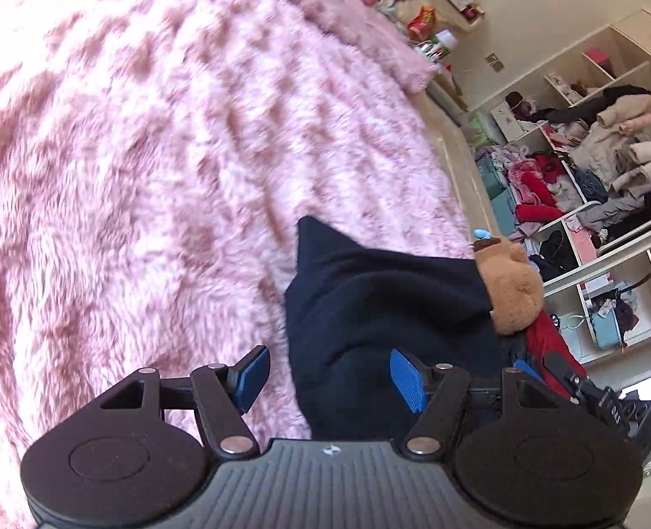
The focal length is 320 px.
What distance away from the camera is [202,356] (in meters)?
0.17

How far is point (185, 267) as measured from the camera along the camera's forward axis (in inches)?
7.56

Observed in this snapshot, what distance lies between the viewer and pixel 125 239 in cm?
17.4

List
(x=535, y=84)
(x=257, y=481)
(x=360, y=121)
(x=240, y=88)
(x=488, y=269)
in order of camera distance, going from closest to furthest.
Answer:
(x=257, y=481) < (x=240, y=88) < (x=360, y=121) < (x=488, y=269) < (x=535, y=84)

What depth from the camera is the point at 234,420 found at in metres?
0.07

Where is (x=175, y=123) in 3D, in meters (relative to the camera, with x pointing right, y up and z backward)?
(-0.121, 0.115, -0.221)

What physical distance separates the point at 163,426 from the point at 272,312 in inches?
6.19

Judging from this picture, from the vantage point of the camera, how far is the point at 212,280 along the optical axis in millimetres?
201

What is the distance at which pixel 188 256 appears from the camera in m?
0.20

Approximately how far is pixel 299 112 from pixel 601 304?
6.281ft

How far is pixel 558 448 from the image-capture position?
0.05 m

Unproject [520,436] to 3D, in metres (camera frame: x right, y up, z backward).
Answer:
(0.045, -0.039, -0.055)

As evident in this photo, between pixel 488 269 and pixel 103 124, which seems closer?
pixel 103 124

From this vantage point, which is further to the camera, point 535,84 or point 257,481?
point 535,84

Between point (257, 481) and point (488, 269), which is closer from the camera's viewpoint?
point (257, 481)

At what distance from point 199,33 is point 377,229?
32.4 centimetres

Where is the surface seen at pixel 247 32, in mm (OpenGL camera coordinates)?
(-116, 342, -369)

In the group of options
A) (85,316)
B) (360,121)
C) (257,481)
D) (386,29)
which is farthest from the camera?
(386,29)

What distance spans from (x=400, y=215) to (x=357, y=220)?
72 mm

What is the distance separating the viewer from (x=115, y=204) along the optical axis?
0.581ft

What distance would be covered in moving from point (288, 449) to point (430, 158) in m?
0.57

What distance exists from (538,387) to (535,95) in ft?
10.10

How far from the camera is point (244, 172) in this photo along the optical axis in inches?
9.98
